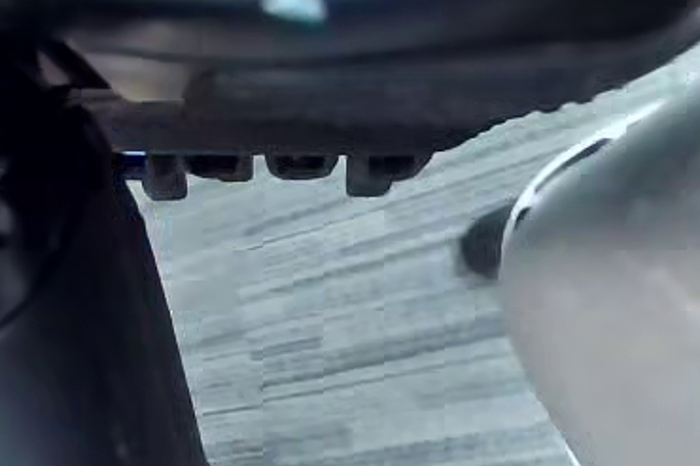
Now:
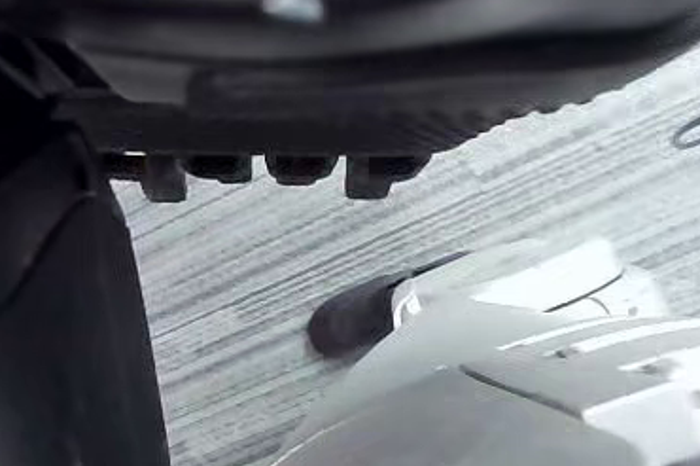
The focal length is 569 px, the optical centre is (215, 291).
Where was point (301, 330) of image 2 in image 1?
[455, 241]
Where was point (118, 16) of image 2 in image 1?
on the gripper
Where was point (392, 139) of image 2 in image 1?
on the gripper
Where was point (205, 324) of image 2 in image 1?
[352, 227]
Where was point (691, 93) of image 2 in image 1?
out of view
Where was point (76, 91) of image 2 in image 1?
on the gripper
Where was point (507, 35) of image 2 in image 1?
on the gripper
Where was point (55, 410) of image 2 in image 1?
on the gripper
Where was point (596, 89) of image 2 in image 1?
on the gripper
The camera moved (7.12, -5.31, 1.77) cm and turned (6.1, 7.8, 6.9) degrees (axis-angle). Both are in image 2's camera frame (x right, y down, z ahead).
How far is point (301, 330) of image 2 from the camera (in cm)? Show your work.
In image 1: (455, 241)
Lens distortion: small
With the camera's turn undone = (455, 241) rotated by (-6.1, -7.8, -6.9) degrees = (364, 280)
Shift in x = 364 − 301 = 63 px
Pixels from centre = 364 − 215 = 149 px
Depth = (focal length × move right − pixels from centre × move ahead) ÷ shift = (569 × 7.12 − 149 × 1.77) ÷ 63 = (4051.28 − 263.73) ÷ 63 = 3787.55 ÷ 63 = 60.1 cm
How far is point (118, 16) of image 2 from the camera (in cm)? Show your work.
In image 1: it moves with the camera, so can't triangulate
Estimated depth ≈ 4.5 cm
